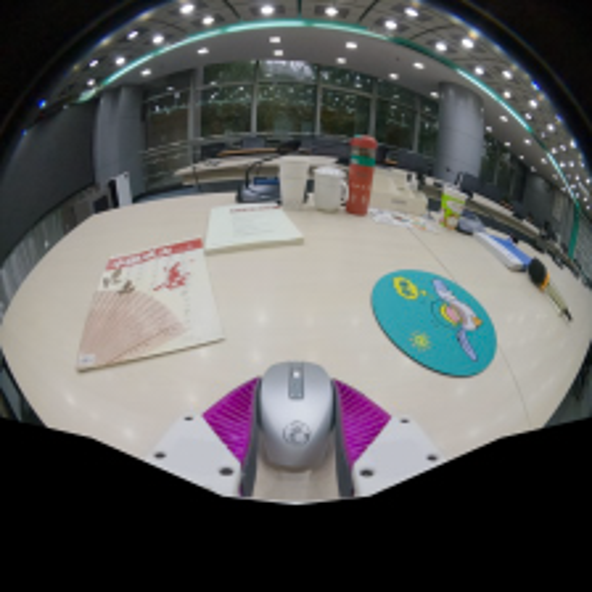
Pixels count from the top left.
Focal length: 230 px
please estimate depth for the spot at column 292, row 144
245.8 centimetres
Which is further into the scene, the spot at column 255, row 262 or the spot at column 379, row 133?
the spot at column 379, row 133
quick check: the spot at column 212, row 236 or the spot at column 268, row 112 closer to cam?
the spot at column 212, row 236
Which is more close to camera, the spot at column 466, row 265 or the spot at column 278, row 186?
the spot at column 466, row 265
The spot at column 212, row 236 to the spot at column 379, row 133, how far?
576.6 centimetres
